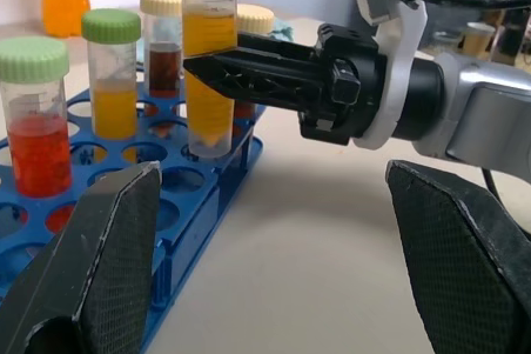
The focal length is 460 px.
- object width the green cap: 1.3 in.
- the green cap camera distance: 10.0 in.
